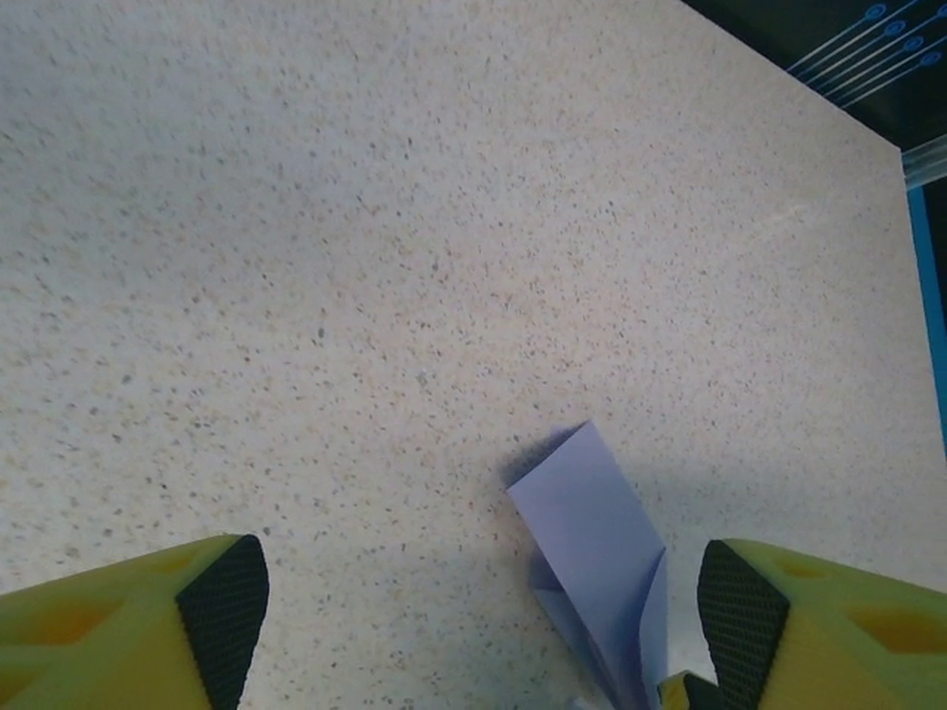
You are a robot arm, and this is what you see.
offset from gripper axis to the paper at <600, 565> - right by 76mm, down by 214mm
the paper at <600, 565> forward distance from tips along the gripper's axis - 199mm
